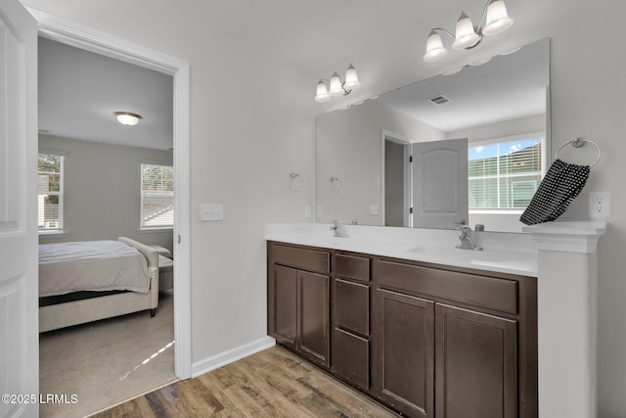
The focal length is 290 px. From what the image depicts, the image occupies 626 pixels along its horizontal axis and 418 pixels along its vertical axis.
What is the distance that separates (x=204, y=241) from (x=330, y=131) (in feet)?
4.77

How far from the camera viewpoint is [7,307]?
124 cm

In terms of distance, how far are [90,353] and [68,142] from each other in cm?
445

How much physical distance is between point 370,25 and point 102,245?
4117 millimetres

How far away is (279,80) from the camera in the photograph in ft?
8.21

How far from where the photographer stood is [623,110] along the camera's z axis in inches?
50.1

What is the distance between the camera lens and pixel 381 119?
87.7 inches

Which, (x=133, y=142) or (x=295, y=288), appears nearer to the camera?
(x=295, y=288)

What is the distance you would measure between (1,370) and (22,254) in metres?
0.49

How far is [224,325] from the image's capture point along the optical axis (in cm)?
215

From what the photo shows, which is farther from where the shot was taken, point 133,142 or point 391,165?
point 133,142

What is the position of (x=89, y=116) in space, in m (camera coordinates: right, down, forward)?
(-3.12, -1.30, 3.99)

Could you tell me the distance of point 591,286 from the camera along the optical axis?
1004 mm

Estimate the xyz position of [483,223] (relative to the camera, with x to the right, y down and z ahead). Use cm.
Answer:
(100, 9, 168)

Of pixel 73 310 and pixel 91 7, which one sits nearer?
pixel 91 7

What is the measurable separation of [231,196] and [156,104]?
222 centimetres

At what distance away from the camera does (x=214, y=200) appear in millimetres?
2084

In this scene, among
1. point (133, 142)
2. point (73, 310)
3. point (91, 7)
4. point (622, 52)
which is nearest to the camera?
point (622, 52)

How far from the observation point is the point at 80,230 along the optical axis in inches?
204

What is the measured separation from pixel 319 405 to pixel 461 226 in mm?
1344

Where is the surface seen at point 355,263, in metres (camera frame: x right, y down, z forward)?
(0.26, 0.33, 1.74)

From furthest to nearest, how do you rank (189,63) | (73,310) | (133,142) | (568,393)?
(133,142), (73,310), (189,63), (568,393)

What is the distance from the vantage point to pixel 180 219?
6.35ft
